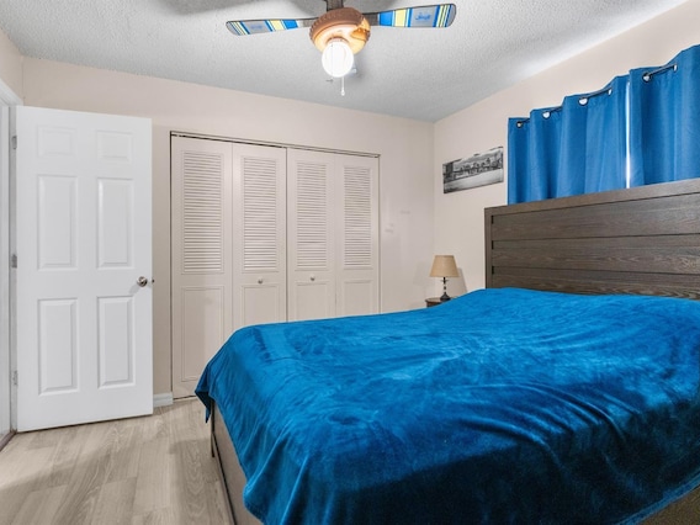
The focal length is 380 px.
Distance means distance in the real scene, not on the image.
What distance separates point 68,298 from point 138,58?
5.65 ft

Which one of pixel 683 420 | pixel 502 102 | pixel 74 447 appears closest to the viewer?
pixel 683 420

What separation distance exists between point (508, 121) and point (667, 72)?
1.05 metres

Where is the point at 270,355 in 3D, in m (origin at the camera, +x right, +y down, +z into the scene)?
(-0.32, 0.37, 1.51)

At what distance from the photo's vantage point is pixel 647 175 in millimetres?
2204

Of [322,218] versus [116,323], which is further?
[322,218]

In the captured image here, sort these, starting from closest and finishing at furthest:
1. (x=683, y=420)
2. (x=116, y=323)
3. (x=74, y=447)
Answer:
(x=683, y=420) → (x=74, y=447) → (x=116, y=323)

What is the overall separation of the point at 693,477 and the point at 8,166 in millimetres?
3736

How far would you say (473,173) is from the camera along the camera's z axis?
3.51 meters

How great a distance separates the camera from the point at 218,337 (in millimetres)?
3163

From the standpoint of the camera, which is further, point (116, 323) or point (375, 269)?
point (375, 269)

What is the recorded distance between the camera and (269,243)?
335 cm

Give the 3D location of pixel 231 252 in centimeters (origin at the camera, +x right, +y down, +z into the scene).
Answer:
(-101, -9, 320)

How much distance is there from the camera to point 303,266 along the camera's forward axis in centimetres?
349

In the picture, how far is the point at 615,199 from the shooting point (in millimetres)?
2140

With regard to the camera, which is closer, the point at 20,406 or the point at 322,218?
the point at 20,406

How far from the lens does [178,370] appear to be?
302cm

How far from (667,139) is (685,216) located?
52 centimetres

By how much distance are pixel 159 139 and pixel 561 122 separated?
2.94 meters

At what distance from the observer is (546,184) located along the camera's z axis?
9.06ft

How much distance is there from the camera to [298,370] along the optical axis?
131 centimetres

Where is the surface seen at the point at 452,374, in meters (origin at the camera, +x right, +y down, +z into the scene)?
(0.33, 0.36, 1.26)

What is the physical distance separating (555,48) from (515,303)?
5.76 feet
